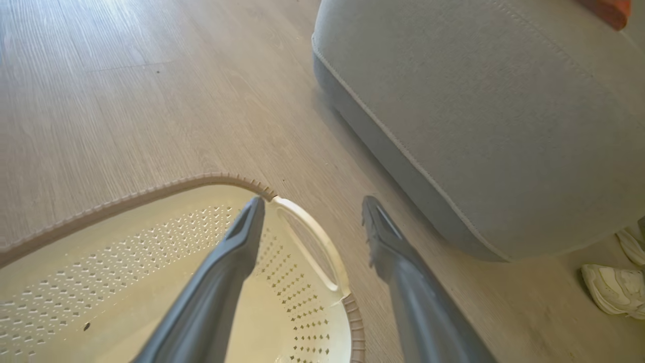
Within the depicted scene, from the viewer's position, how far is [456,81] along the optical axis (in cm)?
32.2

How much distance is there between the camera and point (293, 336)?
29.5 cm

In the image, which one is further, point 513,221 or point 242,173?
point 242,173

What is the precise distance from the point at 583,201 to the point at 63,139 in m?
0.705

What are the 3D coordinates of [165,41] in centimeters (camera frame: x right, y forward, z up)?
(-34.3, 53.5, 29.5)

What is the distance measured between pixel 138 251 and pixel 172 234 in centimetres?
3.3

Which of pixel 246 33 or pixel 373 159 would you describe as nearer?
pixel 373 159

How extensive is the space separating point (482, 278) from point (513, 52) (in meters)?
0.418

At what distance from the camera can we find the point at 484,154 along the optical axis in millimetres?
326

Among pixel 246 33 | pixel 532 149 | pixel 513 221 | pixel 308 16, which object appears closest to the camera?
pixel 532 149

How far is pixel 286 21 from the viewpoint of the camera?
75.5 centimetres

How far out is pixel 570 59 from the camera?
250 millimetres

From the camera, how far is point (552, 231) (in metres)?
0.307

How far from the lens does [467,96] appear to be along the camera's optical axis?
1.043 feet

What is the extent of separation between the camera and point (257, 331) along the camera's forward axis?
0.297m

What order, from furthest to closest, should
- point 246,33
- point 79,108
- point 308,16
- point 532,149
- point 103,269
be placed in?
point 308,16 → point 246,33 → point 79,108 → point 532,149 → point 103,269

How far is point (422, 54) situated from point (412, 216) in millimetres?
308

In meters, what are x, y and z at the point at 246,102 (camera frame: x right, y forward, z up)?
(-0.155, 0.517, 0.150)

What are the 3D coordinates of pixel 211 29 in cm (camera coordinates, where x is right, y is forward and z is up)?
(-27.1, 61.0, 36.2)

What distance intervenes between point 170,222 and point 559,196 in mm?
441

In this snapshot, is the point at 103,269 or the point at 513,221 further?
the point at 513,221

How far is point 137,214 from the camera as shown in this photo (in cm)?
21.5

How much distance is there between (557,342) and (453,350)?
2.190 ft
